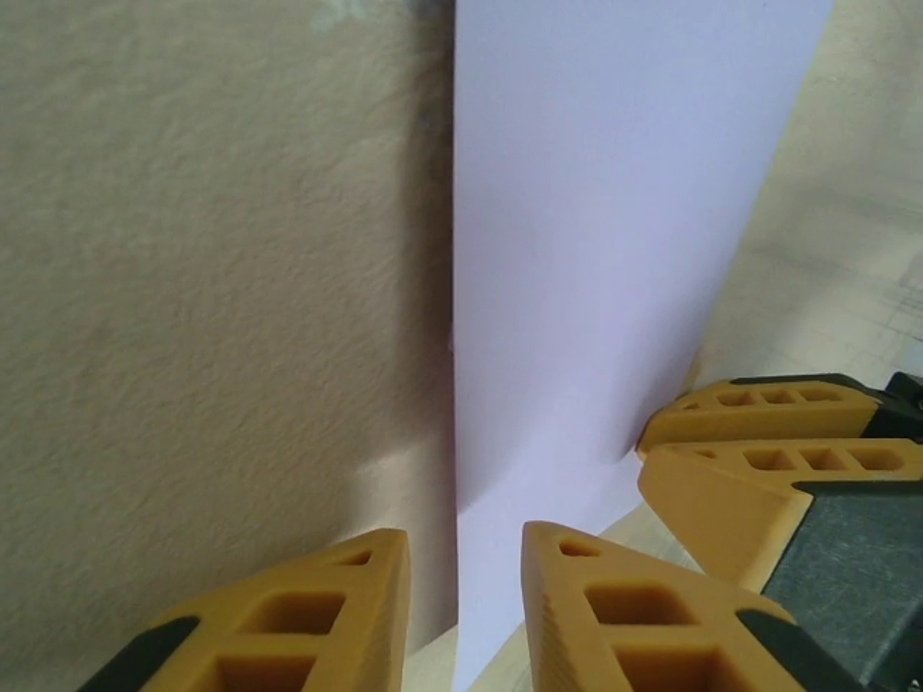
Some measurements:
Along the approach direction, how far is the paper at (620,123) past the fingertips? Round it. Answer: 0.03 m
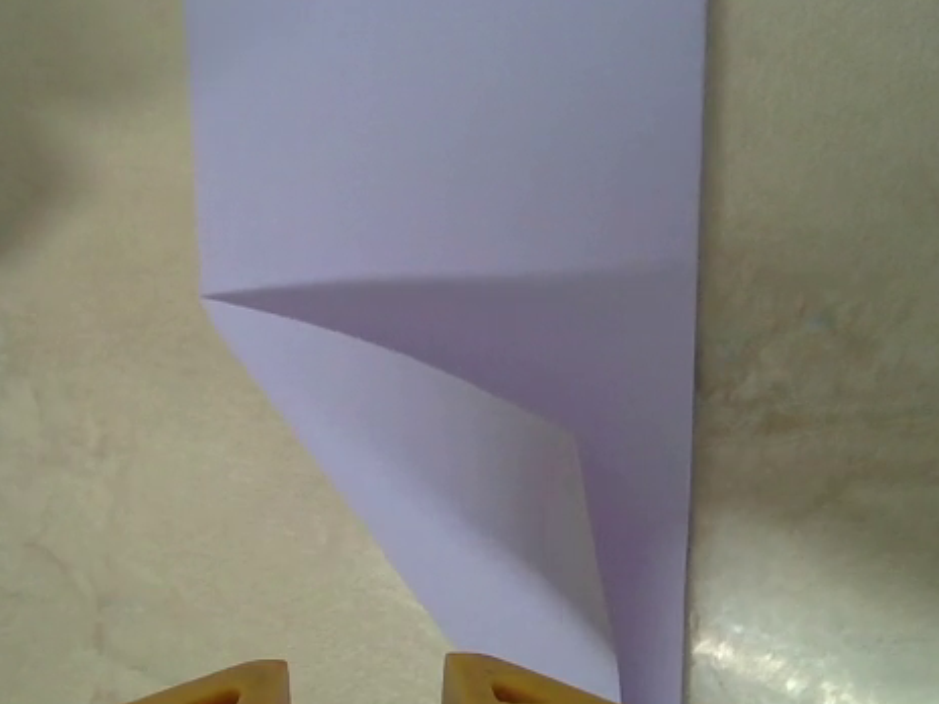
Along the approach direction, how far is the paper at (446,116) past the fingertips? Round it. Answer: 0.07 m
